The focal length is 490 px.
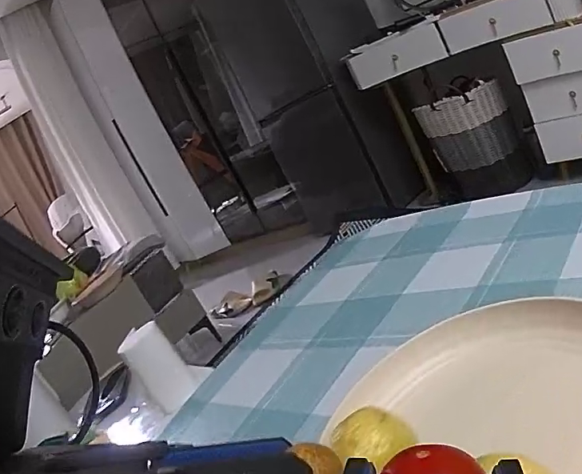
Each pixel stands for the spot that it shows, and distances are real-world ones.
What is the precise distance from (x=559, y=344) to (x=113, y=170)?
156.79 inches

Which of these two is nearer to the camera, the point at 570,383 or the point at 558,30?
the point at 570,383

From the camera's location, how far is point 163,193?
3741 mm

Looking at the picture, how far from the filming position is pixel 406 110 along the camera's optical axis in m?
2.31

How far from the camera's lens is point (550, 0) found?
1.47 metres

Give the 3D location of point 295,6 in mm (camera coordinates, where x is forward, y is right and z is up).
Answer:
(2134, -48, 1082)

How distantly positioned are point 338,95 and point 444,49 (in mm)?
563

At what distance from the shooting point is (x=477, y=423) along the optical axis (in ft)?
0.83

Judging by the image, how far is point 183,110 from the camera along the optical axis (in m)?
3.26

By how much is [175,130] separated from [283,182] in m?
0.97

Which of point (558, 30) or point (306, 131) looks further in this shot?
point (306, 131)

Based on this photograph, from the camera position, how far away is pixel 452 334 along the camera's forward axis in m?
0.32

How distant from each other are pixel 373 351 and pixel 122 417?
70.3 centimetres

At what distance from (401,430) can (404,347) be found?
9.3 cm

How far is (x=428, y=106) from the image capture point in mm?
1981

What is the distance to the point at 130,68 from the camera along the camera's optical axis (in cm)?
329.8

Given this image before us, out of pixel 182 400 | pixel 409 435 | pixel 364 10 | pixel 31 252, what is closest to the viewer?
pixel 31 252

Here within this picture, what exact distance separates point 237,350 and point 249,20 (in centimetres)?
216.0

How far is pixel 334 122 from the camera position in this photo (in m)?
2.33

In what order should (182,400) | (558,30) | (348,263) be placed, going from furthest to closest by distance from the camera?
1. (558,30)
2. (182,400)
3. (348,263)

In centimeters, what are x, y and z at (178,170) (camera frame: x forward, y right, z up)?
(357.5, -84.3, 51.4)

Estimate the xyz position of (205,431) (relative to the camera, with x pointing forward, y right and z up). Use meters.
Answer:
(0.446, -0.090, -0.179)

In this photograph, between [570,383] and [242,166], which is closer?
[570,383]
